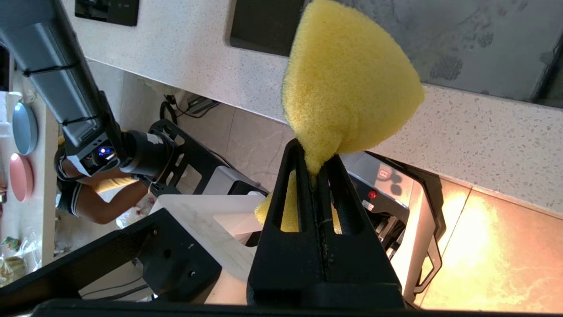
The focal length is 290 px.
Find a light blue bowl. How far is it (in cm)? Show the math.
Location: (24, 128)
Endpoints: (21, 102), (29, 154)
Size in the image = √((29 − 21)² + (154 − 102)²) = 53 px
True size ≈ 19.5 cm
Distance = focal length × true size ÷ size in the image = 290 × 19.5 ÷ 53 = 106.7 cm
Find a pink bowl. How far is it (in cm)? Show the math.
Location: (20, 176)
Endpoints: (19, 155), (24, 201)
Size in the image = √((24 − 19)² + (201 − 155)²) = 46 px
True size ≈ 19.1 cm
Distance = focal length × true size ÷ size in the image = 290 × 19.1 ÷ 46 = 120.4 cm
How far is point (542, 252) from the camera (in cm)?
96.1
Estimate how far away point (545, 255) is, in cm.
95.7
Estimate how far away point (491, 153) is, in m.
0.318
